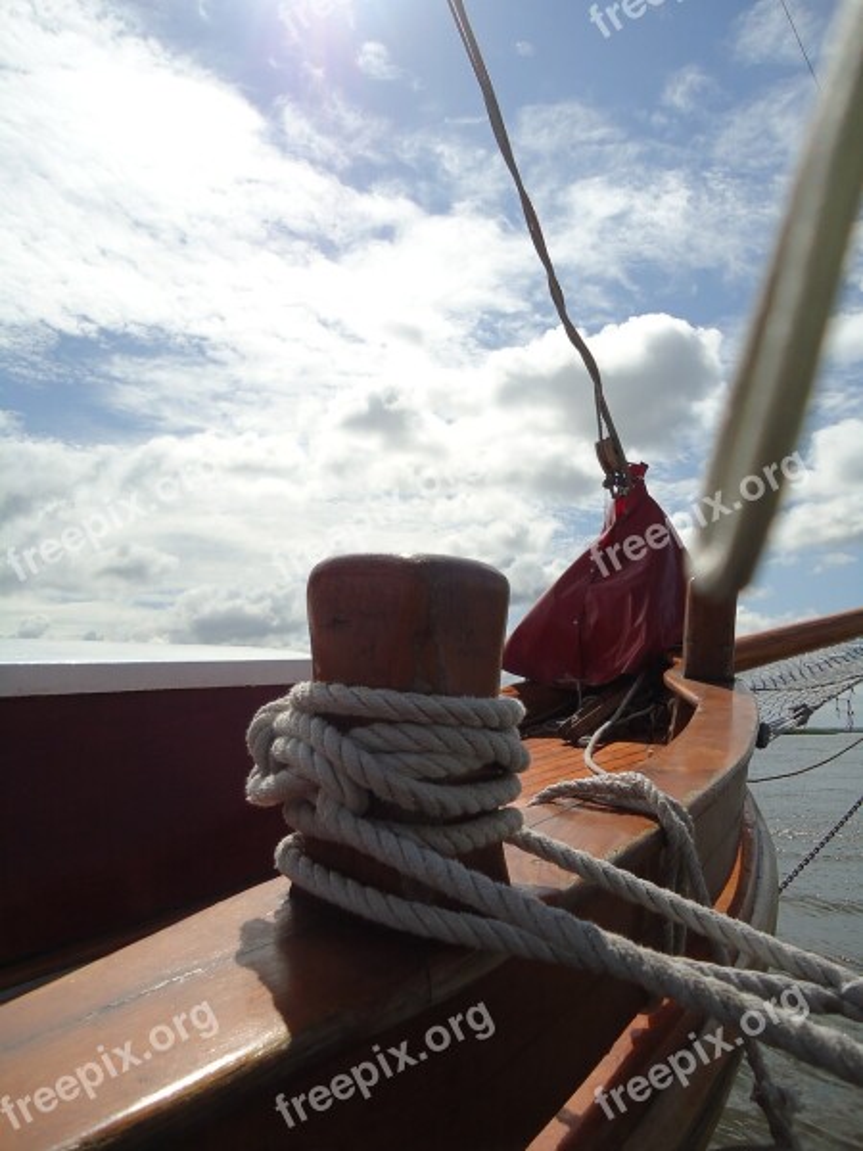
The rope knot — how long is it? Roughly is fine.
18cm.
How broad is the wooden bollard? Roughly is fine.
13cm.
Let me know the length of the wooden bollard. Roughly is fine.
23cm.
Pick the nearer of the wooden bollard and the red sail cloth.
The wooden bollard.
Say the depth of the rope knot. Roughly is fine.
71cm.
